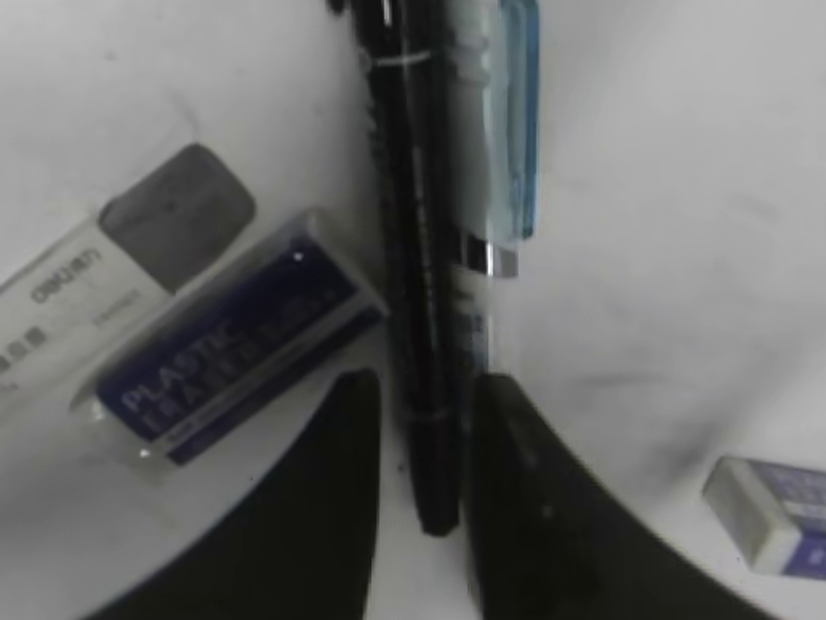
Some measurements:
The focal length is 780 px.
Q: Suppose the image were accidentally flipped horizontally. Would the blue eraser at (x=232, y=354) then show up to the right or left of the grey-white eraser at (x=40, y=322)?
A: left
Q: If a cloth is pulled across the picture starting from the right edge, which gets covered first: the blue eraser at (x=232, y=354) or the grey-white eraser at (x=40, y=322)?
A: the blue eraser
